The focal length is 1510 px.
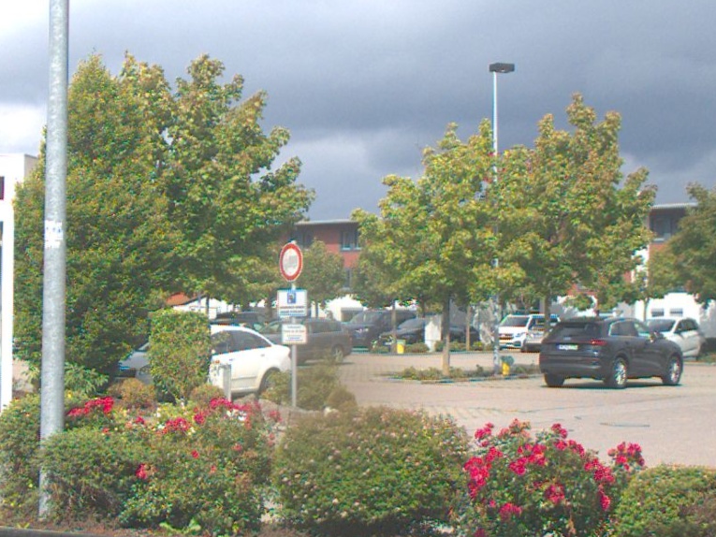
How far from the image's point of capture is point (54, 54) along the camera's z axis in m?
12.1

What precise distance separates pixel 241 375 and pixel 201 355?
4.70 meters

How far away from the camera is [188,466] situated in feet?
36.0

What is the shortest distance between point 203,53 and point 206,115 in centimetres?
201

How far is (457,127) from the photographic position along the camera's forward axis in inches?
1558

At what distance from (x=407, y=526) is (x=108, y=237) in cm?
1634

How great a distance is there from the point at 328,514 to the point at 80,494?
2.18m

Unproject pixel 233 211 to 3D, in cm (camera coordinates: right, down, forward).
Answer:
(-250, -109, 3051)

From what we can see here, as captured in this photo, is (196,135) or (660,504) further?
(196,135)

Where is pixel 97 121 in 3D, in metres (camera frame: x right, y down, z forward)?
(-4.61, -2.50, 26.62)

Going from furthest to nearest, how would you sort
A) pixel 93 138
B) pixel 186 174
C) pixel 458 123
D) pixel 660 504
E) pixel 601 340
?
pixel 458 123
pixel 601 340
pixel 186 174
pixel 93 138
pixel 660 504

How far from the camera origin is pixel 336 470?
10.3m

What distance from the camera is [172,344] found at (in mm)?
24941

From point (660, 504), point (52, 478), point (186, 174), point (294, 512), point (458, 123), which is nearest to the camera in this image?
point (660, 504)

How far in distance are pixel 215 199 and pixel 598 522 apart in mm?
20466

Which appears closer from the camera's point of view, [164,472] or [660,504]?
[660,504]

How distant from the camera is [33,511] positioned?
1236cm

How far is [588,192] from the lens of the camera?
42.7 m

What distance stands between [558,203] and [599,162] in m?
2.10

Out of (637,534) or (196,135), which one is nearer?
(637,534)

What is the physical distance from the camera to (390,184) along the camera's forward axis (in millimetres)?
42055

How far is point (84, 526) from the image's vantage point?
37.0 ft

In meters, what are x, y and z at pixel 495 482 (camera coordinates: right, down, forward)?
(0.84, 1.26, 9.50)
